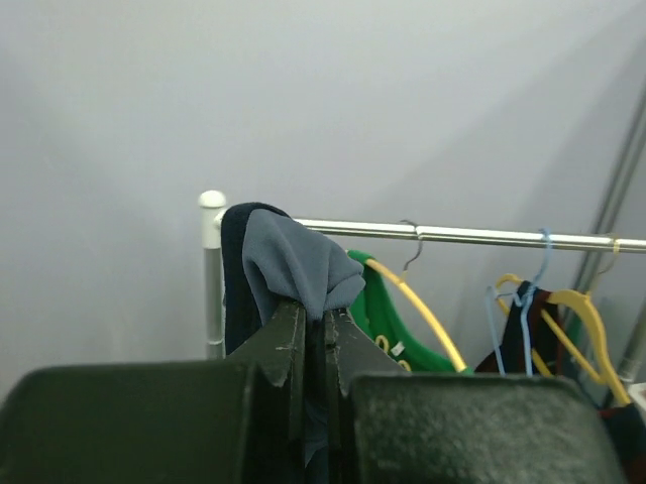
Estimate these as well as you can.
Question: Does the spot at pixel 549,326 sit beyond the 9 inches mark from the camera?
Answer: Yes

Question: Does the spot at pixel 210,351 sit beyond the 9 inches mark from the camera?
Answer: Yes

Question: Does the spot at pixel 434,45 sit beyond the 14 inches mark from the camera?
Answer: Yes

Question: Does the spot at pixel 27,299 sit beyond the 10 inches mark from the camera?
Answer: Yes

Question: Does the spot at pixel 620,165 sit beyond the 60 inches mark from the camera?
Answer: No

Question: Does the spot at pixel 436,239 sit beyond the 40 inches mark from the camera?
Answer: No

